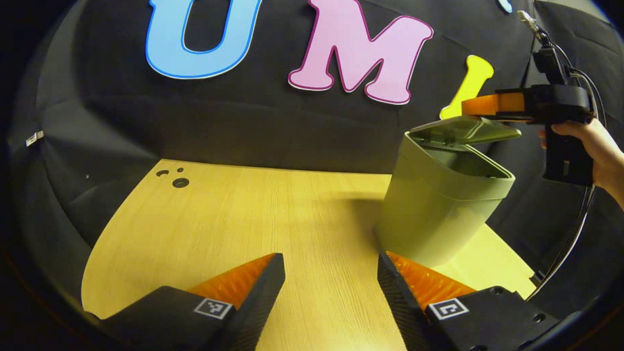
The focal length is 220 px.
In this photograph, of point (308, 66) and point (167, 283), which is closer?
point (167, 283)

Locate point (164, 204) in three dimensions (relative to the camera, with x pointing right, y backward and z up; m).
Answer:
(-0.408, -0.496, -0.099)

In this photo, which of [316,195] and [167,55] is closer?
[167,55]

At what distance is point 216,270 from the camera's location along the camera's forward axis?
0.371m

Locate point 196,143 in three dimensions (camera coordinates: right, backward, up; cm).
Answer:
(-37.7, -62.6, 11.1)

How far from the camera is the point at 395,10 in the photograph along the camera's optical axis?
389 millimetres

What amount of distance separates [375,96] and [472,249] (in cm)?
59.2

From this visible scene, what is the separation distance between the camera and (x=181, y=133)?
591mm

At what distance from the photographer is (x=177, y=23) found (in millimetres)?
328

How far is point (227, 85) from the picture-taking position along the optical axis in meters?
0.501

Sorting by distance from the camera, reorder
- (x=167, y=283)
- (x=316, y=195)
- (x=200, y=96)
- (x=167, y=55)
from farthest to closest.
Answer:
(x=316, y=195)
(x=200, y=96)
(x=167, y=55)
(x=167, y=283)

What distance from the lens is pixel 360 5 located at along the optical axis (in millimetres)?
380

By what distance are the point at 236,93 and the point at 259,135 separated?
161mm

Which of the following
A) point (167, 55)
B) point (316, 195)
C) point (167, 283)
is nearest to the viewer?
point (167, 283)

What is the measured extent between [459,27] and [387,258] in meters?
0.764

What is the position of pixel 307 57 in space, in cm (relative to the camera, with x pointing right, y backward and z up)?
(-1.6, -47.4, 33.4)

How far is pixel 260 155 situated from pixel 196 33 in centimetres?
46.0

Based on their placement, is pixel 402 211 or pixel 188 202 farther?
pixel 188 202

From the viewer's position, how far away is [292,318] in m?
0.309

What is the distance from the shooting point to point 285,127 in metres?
0.615

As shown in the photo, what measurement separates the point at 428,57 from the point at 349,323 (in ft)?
2.554

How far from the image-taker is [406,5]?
1.229 feet

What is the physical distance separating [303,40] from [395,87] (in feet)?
0.988
